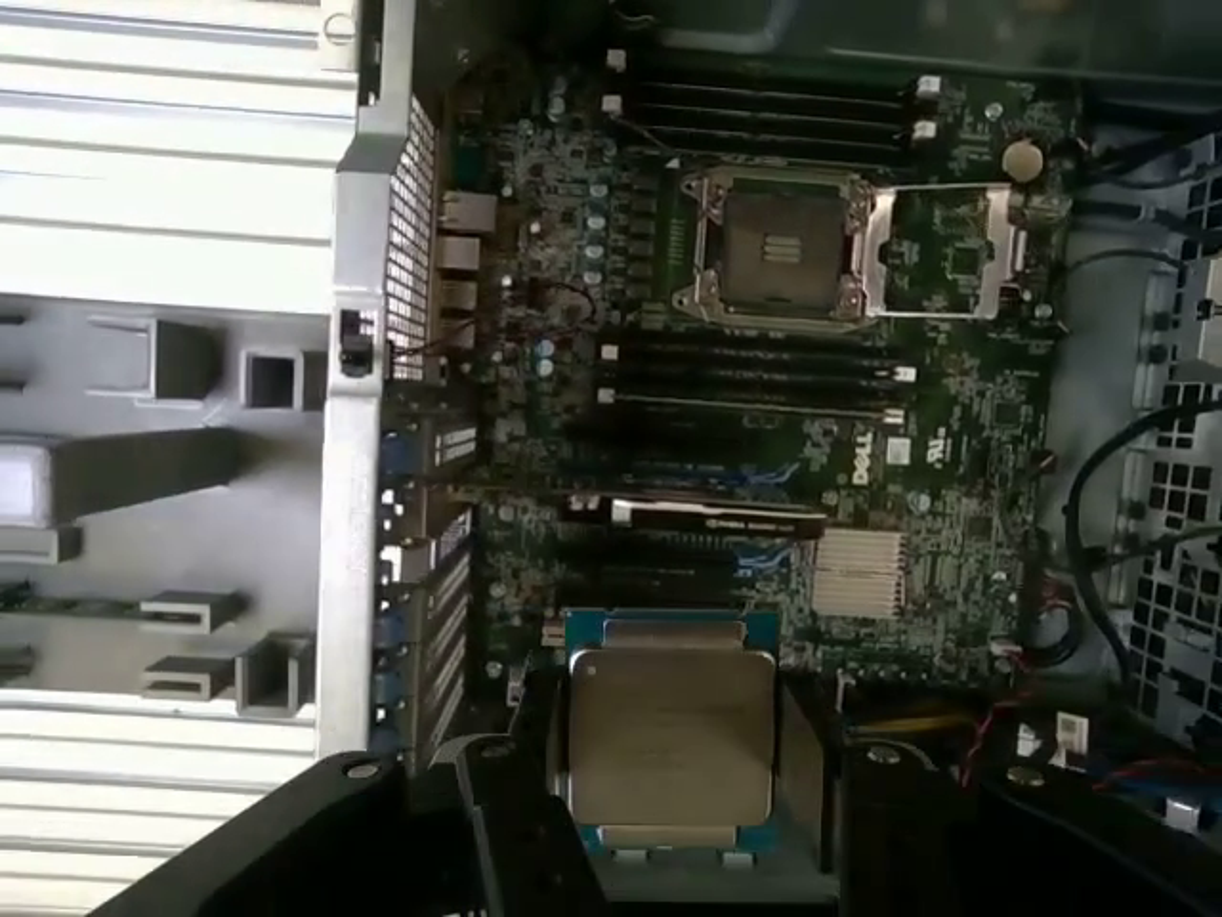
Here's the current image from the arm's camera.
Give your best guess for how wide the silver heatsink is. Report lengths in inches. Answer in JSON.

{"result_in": 1.9}

